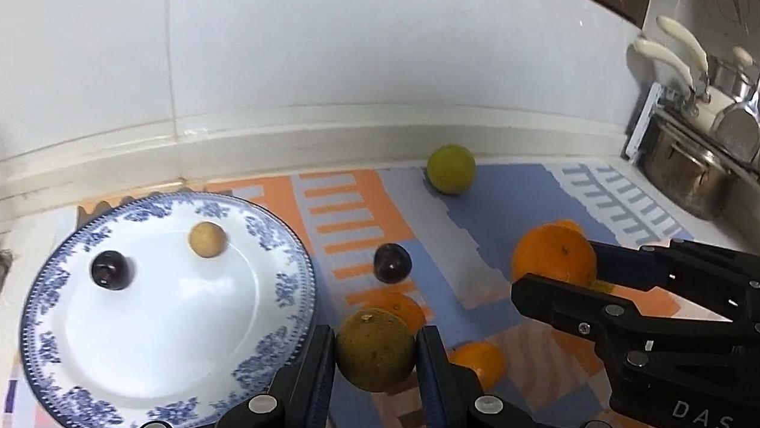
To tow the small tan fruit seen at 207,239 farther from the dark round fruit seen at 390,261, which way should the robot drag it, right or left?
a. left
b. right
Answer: a. left
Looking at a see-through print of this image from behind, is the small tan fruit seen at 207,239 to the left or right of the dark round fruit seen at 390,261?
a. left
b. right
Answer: b. right
